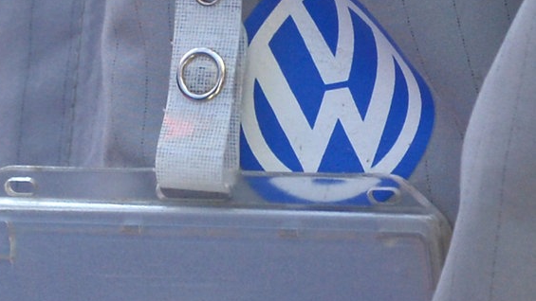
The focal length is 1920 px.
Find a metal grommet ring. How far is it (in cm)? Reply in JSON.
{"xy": [201, 74], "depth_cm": 36.3}
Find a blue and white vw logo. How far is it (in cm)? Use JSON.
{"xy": [328, 84], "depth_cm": 35.8}
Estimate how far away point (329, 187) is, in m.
0.35
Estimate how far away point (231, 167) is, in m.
0.36
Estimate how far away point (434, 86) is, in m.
0.34
